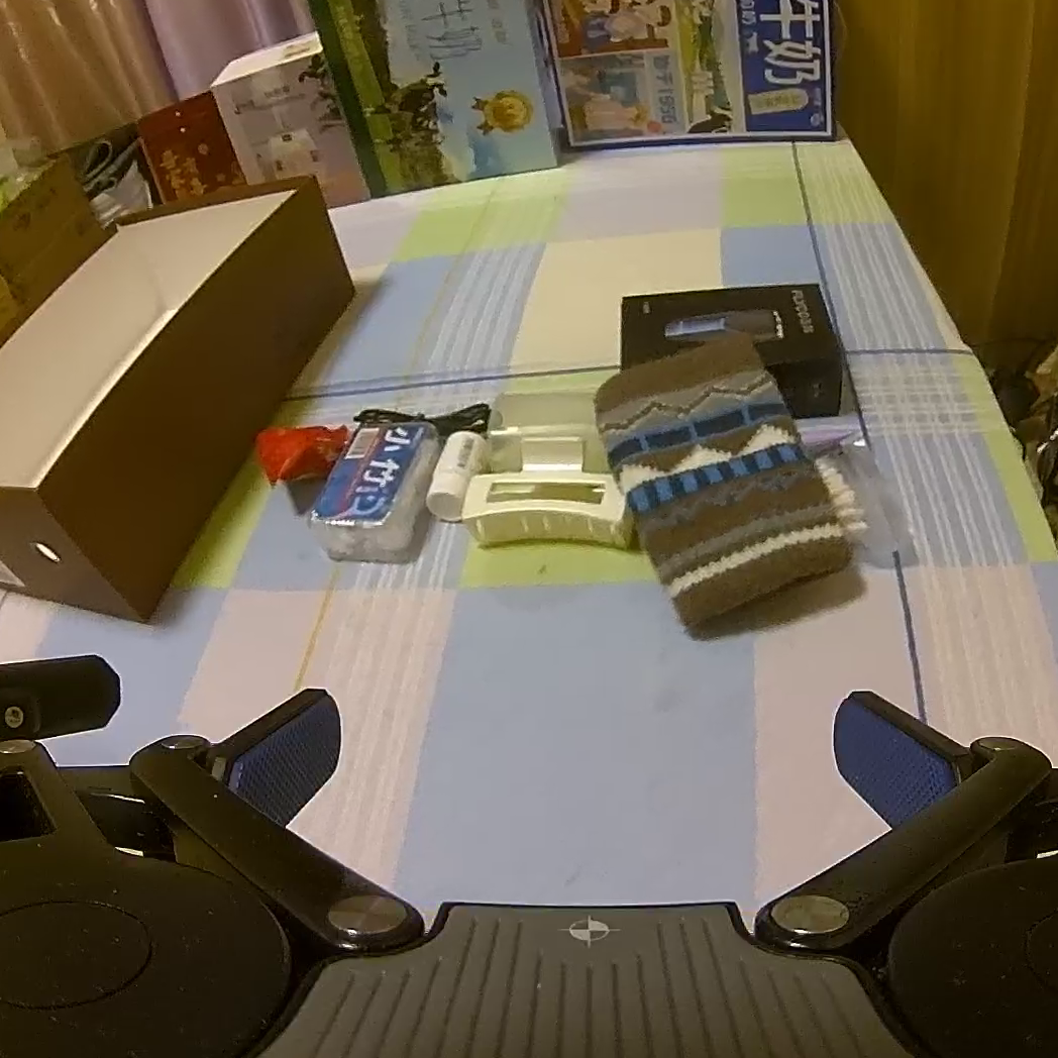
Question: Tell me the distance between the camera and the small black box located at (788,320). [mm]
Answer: 421 millimeters

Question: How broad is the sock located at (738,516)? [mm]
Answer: 87 millimeters

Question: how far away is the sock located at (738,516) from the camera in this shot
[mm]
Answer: 335 millimeters

